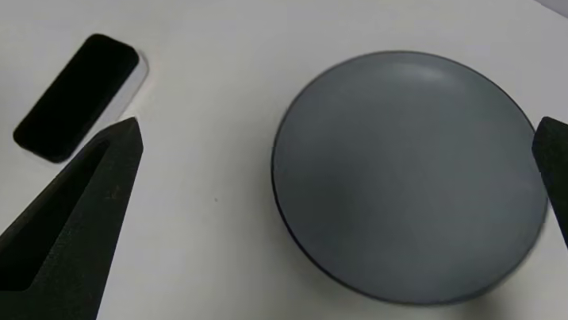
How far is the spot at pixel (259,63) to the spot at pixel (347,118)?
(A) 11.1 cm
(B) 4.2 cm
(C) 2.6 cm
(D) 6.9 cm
(A) 11.1 cm
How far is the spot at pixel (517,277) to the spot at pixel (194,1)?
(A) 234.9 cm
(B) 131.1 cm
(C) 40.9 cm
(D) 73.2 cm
(C) 40.9 cm
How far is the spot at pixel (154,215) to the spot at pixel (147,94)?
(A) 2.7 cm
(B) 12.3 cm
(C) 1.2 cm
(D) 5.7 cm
(B) 12.3 cm
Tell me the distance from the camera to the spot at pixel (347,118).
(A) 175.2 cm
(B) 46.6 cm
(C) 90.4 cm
(B) 46.6 cm
